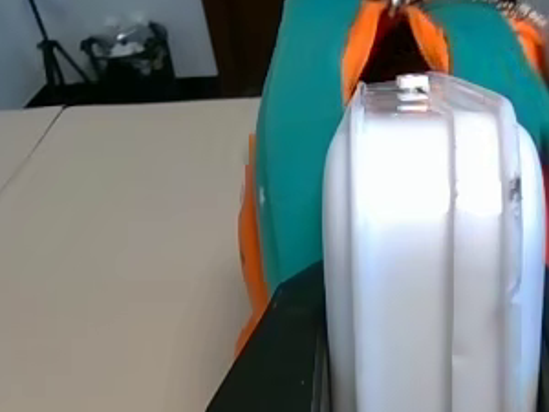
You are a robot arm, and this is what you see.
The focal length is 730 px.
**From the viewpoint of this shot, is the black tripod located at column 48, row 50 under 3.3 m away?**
yes

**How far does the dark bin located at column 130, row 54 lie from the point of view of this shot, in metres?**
Depth: 2.38 m.

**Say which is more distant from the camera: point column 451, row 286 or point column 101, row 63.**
Point column 101, row 63 is more distant.

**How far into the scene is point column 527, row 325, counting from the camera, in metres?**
Looks like 0.09 m.

